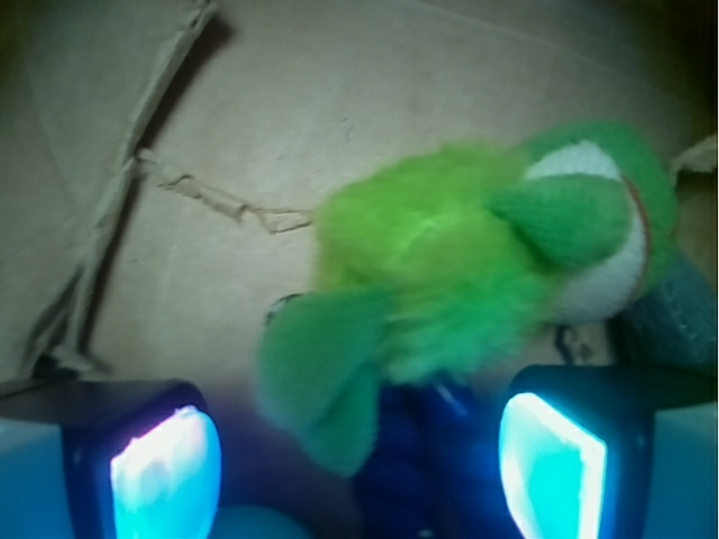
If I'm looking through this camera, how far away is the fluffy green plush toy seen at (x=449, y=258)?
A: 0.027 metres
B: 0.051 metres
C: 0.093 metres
B: 0.051 metres
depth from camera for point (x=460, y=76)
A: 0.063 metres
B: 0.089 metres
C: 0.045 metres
B: 0.089 metres
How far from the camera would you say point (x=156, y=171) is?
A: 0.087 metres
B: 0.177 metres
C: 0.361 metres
A: 0.087 metres
